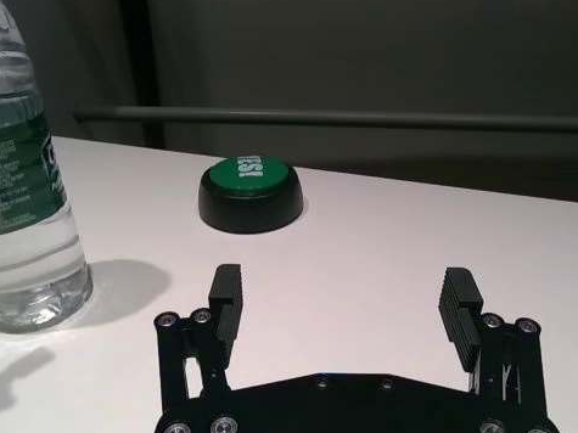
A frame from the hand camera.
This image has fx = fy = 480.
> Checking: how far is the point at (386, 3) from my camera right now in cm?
75.8 cm
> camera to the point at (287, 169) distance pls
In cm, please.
37.4 cm
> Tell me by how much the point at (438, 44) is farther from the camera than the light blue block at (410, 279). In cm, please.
not visible
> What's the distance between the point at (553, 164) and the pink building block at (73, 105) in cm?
no pink building block in view
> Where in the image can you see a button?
(250, 192)
